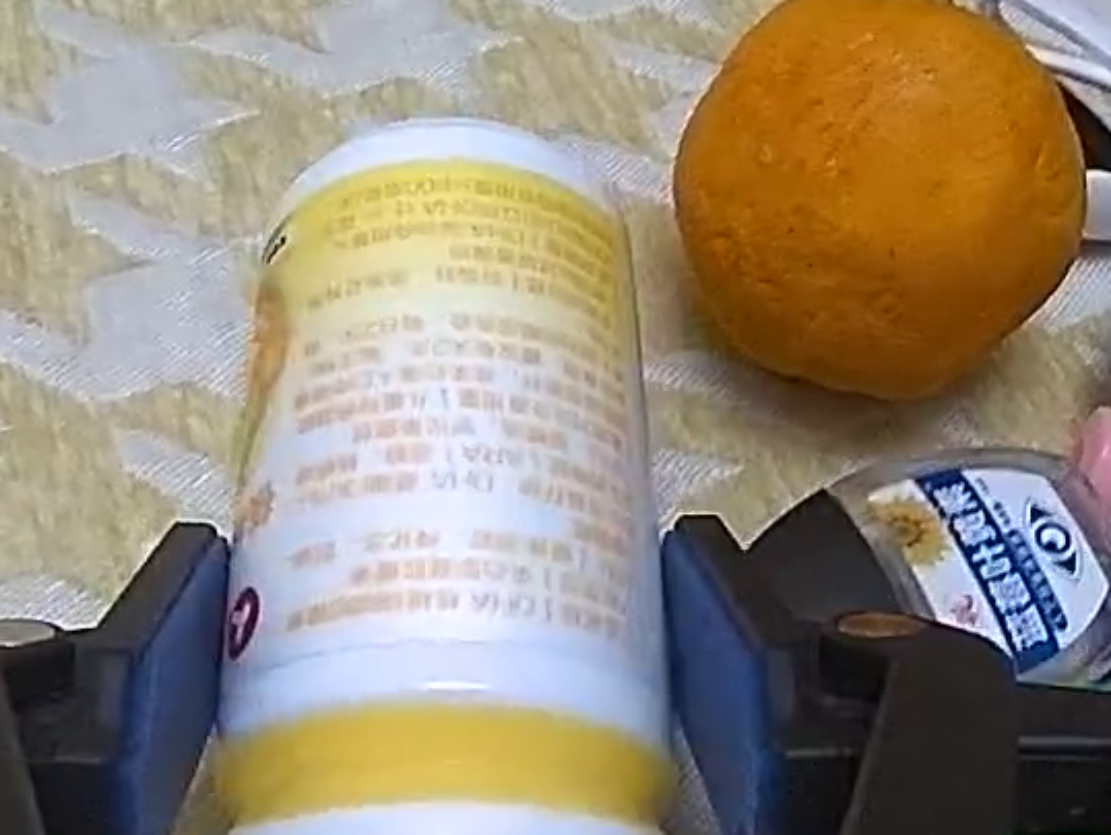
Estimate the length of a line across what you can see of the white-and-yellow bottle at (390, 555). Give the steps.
True size: about 3.8 cm
Edge pixels: (234, 555), (657, 555)
Size in the image = 657 - 234 = 423 px
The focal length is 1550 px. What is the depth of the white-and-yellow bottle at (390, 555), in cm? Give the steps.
Distance = focal length * true size / size in the image = 1550 * 3.8 / 423 = 13.9 cm
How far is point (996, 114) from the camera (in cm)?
17.6
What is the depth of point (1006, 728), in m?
0.086
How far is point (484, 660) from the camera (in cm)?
12.1
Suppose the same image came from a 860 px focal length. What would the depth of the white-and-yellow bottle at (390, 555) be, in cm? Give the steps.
Distance = focal length * true size / size in the image = 860 * 3.8 / 423 = 7.7 cm
